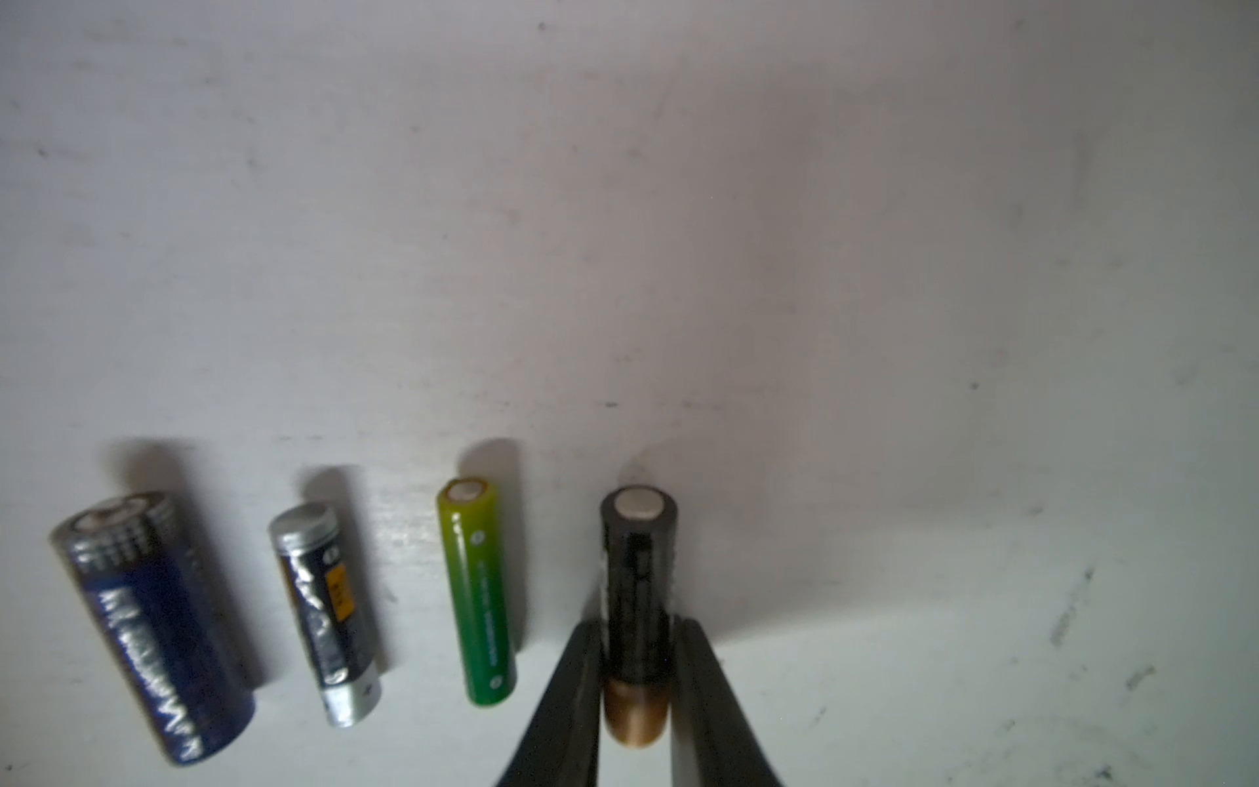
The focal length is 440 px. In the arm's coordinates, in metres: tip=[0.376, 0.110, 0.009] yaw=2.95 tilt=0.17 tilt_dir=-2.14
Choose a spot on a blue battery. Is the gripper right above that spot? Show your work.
Blue battery: pixel (157, 627)
Where the gripper would land: (630, 642)
Offset right in the picture ≈ -0.079 m
Offset up in the picture ≈ 0.020 m
Picture right, in the arm's axes = (cos(yaw), sin(yaw)) = (cos(2.95), sin(2.95)) = (-0.982, 0.190)
Picture up, in the arm's axes = (-sin(yaw), cos(yaw)) = (-0.190, -0.982)
Move = offset right · picture right + offset up · picture up = -0.079 · (-0.982, 0.190) + 0.020 · (-0.190, -0.982) = (0.074, -0.035) m
Target = tip + move = (0.376, 0.110) + (0.074, -0.035) = (0.450, 0.075) m
Distance to move = √(0.074² + (-0.035)²) = 0.082 m
Lined up (within 0.02 m)? 0.082 ≥ 0.02, so no
